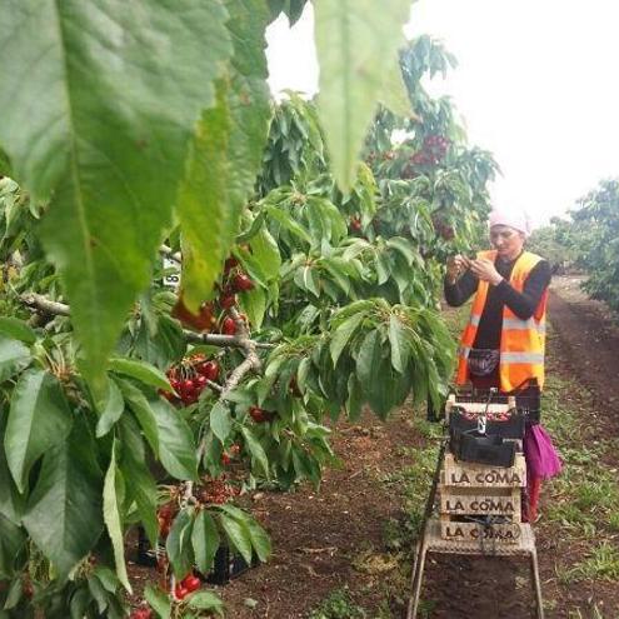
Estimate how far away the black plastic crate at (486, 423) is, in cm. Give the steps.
Edges: (448, 421), (524, 421)
Physical size ≈ 32.9 cm
Size in pixels = 524 - 448 = 76 px
Focal length ≈ 790 px
Distance from the camera = focal length × physical size / size in pixels = 790 × 32.9 / 76 = 342.0 cm
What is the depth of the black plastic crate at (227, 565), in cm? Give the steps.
Edges: (228, 547), (207, 583)
Physical size ≈ 21.3 cm
Size in pixels = √((228 - 207)² + (583 - 547)²) = 42 px
Distance from the camera = focal length × physical size / size in pixels = 790 × 21.3 / 42 = 400.6 cm
